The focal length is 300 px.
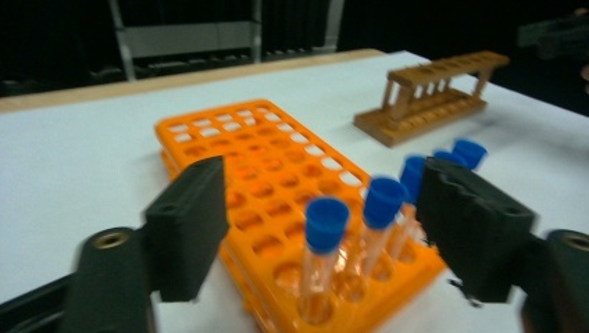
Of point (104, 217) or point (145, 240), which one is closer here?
point (145, 240)

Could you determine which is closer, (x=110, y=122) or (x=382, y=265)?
(x=382, y=265)

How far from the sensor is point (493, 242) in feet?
0.22

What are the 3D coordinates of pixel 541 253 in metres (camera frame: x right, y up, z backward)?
(0.051, -0.018, -0.062)

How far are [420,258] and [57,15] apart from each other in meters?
1.73

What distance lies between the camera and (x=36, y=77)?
153.1 centimetres

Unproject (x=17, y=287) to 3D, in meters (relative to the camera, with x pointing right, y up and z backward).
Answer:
(-0.177, -0.077, -0.192)

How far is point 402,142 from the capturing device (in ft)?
1.25

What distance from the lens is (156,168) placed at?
299 millimetres

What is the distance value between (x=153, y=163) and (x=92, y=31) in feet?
6.60

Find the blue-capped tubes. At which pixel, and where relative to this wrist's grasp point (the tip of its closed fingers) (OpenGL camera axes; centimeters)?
(327, 226), offset (0.2, -1.3, 1.0)

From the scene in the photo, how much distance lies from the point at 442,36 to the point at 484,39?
0.545 ft

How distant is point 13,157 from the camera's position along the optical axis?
29.2cm

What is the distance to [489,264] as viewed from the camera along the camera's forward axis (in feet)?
0.22

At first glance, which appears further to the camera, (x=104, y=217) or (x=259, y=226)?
(x=104, y=217)

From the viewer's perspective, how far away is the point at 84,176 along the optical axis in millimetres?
279

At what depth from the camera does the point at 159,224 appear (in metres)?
0.07

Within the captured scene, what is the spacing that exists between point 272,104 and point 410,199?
0.731 feet
